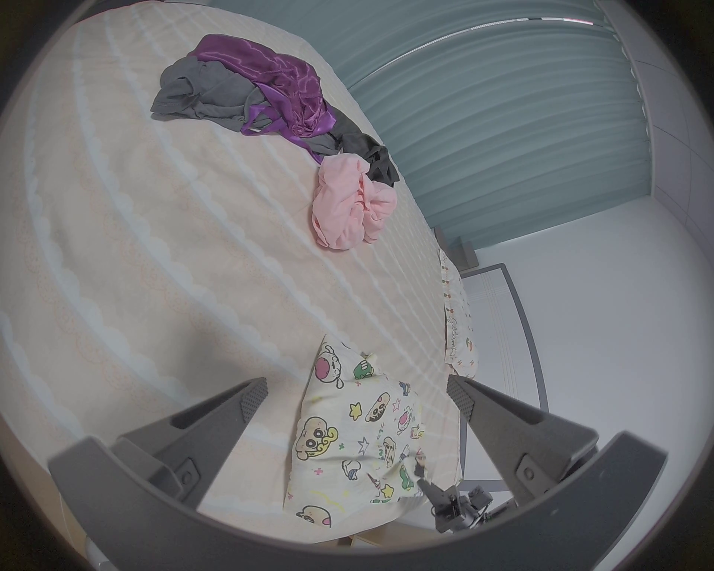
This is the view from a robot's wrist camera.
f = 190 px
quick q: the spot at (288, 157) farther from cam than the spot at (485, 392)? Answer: Yes
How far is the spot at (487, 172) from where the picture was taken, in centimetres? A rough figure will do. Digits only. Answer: 112
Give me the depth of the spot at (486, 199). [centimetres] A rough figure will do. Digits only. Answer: 127
